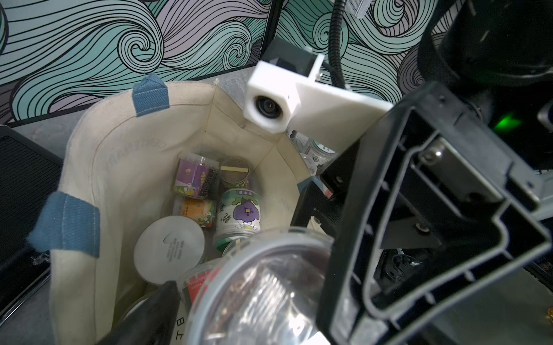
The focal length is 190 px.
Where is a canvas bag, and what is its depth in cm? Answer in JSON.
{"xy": [131, 134], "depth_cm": 22.8}
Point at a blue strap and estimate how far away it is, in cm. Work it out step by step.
Location: (68, 223)
Edge pixels: (62, 249), (68, 195)
Size in the image = sqrt((68 - 62)^2 + (249 - 195)^2) = 54 px
Physical size: about 3.6 cm
Distance from the camera = focal length * physical size / size in the image = 190 * 3.6 / 54 = 12.7 cm
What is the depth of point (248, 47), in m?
0.756
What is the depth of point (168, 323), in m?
0.083
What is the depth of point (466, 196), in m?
0.075
